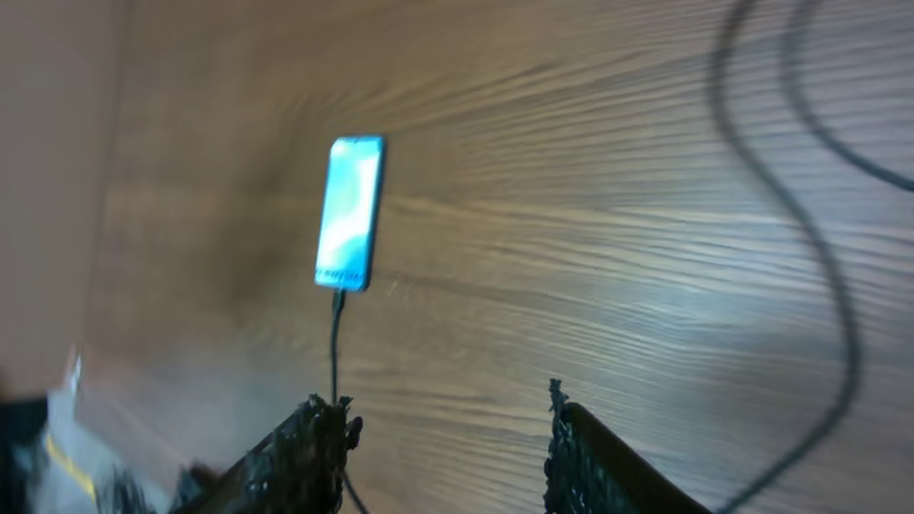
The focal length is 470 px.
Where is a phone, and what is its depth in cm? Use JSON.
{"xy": [357, 150], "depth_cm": 48.6}
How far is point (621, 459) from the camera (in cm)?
6.8
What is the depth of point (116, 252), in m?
0.794
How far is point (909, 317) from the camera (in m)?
0.255
